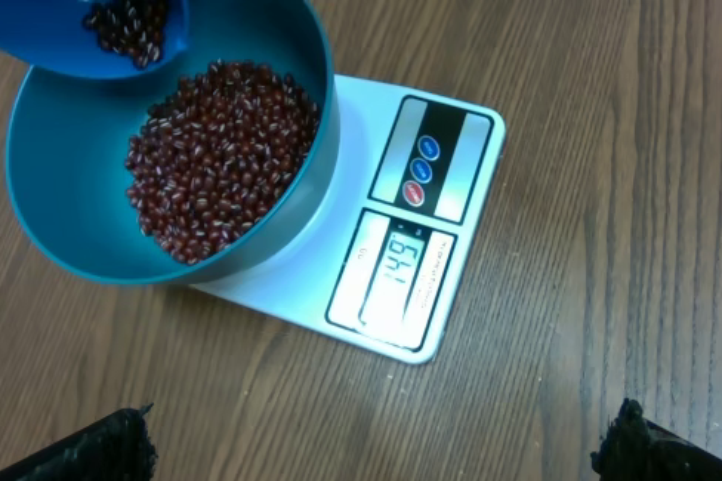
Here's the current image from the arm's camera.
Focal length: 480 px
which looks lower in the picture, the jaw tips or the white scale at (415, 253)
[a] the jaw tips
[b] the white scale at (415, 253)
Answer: a
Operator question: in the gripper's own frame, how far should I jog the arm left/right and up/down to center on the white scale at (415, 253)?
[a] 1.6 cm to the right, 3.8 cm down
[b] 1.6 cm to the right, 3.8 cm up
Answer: a
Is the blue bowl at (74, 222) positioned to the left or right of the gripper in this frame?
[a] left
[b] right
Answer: a
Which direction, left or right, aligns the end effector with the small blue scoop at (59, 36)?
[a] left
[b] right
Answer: a
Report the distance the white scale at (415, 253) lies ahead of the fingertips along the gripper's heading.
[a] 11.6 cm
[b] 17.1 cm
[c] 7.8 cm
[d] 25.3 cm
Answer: b
